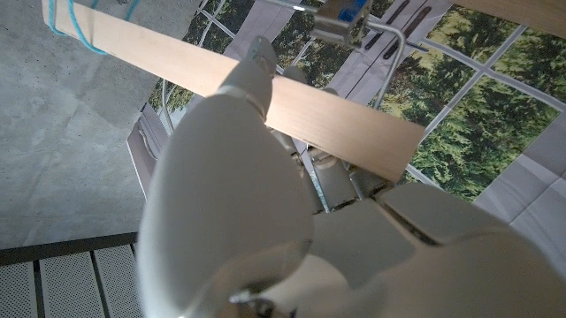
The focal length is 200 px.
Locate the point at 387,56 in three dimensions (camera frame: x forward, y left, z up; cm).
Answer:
(41.3, -22.9, 20.9)

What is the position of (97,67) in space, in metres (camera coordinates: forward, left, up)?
(0.723, 0.664, 0.326)

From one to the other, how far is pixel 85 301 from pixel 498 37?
1.671m

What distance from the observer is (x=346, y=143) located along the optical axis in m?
0.121

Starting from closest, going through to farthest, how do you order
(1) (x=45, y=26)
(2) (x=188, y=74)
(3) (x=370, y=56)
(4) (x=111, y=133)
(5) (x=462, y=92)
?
(2) (x=188, y=74) < (5) (x=462, y=92) < (3) (x=370, y=56) < (1) (x=45, y=26) < (4) (x=111, y=133)

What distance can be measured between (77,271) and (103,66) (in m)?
0.967

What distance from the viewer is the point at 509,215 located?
0.991 feet

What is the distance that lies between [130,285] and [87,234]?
0.362 m

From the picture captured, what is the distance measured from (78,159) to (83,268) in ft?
1.885

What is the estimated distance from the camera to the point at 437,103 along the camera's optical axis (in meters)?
0.364

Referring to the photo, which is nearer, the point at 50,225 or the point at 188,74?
the point at 188,74

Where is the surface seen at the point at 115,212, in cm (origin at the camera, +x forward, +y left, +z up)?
(115.1, 95.4, -26.1)

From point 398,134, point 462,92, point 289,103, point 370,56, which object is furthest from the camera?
point 370,56

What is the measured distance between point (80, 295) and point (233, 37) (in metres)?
1.310

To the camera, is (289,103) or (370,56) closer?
(289,103)

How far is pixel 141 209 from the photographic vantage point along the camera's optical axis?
4.141 ft

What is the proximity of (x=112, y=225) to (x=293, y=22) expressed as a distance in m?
1.418

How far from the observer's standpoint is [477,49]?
1.162 ft

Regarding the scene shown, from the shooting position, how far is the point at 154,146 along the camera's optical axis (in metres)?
0.768

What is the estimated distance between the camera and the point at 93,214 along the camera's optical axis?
1.064m

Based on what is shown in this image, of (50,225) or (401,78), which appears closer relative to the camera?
(401,78)

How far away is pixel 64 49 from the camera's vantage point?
64.3 centimetres

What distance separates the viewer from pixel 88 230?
110.4cm
